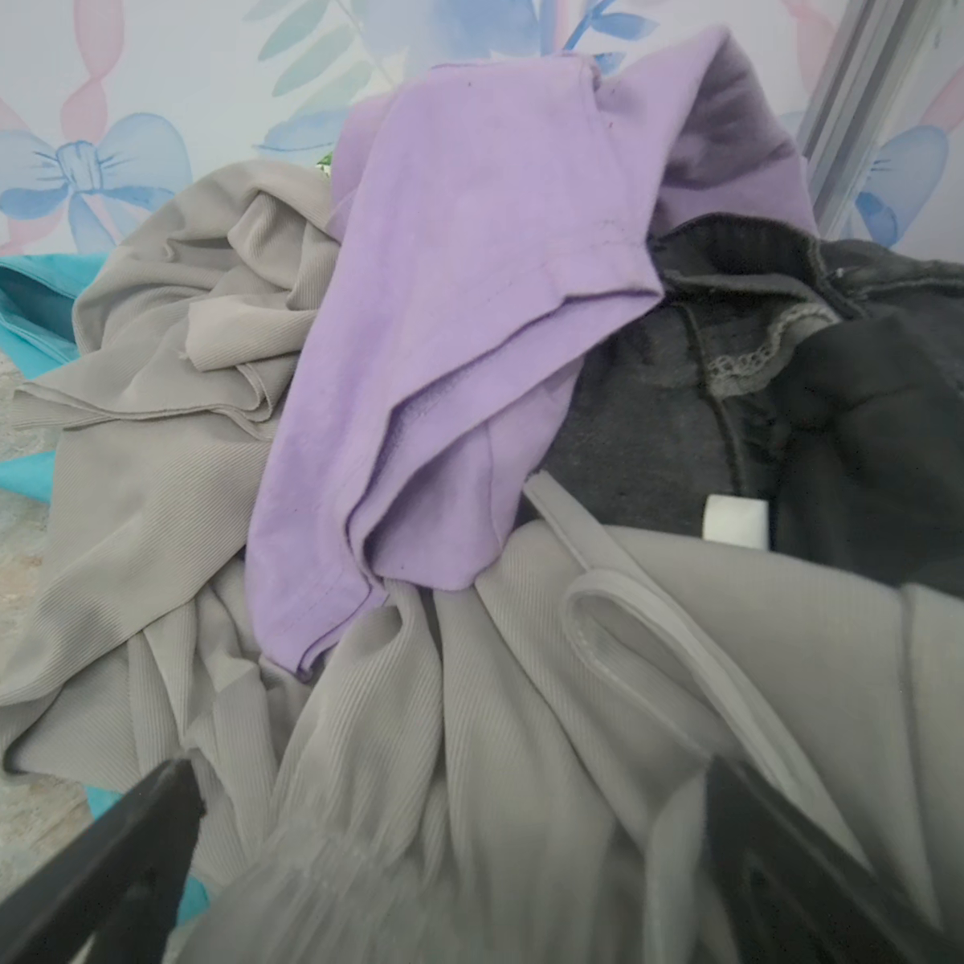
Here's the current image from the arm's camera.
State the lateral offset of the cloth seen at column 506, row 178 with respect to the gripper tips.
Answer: Right by 0.017 m
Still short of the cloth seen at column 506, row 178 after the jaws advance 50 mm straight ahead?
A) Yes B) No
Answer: A)
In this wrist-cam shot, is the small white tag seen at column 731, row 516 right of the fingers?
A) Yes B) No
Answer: A)
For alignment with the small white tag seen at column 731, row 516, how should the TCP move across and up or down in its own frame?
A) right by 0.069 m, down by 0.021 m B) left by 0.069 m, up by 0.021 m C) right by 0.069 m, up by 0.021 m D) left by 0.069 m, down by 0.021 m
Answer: C)
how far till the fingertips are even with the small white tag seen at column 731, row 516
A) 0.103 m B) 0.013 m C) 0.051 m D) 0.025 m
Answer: C)
